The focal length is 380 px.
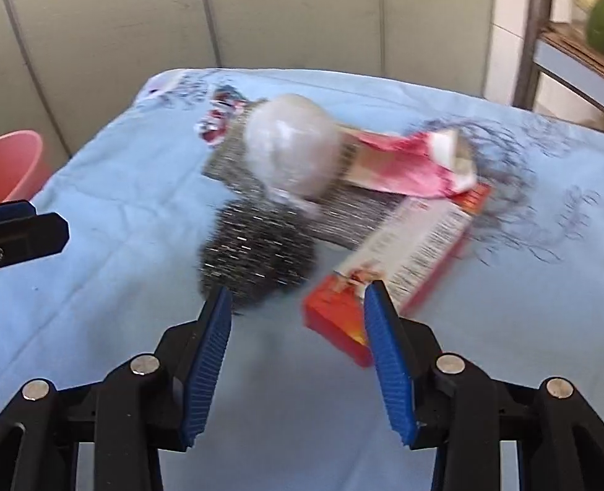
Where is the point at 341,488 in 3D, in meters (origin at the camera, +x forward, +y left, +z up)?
(0.143, -0.017, -0.108)

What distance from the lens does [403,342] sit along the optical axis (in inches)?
3.41

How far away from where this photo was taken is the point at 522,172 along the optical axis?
251 mm

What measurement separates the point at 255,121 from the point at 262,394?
147mm

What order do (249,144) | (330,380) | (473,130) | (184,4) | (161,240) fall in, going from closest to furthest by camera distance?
(330,380), (249,144), (161,240), (473,130), (184,4)

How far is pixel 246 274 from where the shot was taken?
0.19 m

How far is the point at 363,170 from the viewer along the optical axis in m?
0.23

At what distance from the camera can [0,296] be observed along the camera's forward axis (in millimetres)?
221

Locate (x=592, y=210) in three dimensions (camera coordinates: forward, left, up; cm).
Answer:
(21.8, -21.1, 1.8)

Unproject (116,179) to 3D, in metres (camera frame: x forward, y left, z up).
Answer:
(0.298, 0.160, 0.053)

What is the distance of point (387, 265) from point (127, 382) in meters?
0.14

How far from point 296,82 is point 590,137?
281mm

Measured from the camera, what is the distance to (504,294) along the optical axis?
196 mm

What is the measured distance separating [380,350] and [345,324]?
77mm

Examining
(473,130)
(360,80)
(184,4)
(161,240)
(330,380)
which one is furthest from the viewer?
(184,4)

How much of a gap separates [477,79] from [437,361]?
1159mm

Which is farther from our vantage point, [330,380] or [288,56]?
[288,56]

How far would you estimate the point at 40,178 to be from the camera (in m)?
0.32

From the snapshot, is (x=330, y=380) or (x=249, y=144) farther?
(x=249, y=144)

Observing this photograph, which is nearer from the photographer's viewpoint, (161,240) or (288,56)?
(161,240)

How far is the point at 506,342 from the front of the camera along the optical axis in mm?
177

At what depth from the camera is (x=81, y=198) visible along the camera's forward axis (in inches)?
11.26

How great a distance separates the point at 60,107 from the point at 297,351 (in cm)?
77.3
